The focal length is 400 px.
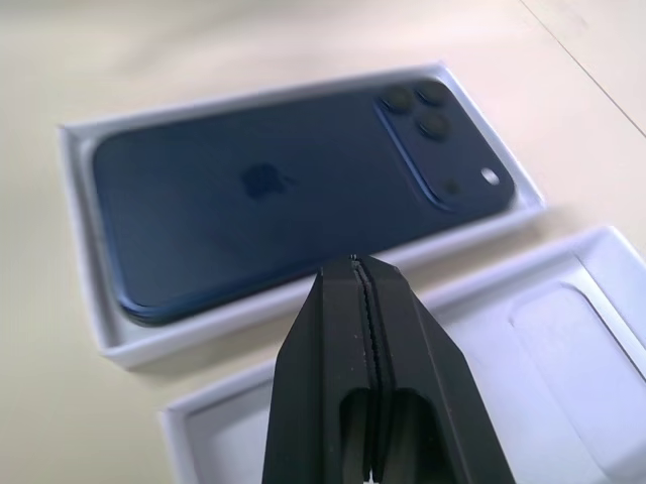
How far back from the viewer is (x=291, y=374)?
2.48 inches

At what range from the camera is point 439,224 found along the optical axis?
0.151 m

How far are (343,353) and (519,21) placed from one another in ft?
0.897

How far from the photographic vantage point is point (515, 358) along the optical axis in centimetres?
14.2

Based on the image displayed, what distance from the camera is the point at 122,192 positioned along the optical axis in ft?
0.451

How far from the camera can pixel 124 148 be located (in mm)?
146

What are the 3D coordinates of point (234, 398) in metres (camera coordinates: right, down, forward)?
(-0.026, 0.050, 0.126)

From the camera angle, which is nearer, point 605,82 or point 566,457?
point 566,457

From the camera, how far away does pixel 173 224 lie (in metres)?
0.134

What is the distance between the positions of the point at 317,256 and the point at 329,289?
6.1 centimetres

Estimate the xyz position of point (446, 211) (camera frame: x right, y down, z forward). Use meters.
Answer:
(0.050, -0.012, 0.154)

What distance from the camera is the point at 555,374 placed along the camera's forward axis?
0.140 meters

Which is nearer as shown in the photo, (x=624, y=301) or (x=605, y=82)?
(x=624, y=301)

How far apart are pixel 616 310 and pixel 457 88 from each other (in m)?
0.122

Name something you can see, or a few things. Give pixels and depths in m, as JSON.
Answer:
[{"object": "white box", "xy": [85, 262], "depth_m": 0.129}]

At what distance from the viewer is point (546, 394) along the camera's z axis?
0.448ft

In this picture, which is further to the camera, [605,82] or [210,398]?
[605,82]
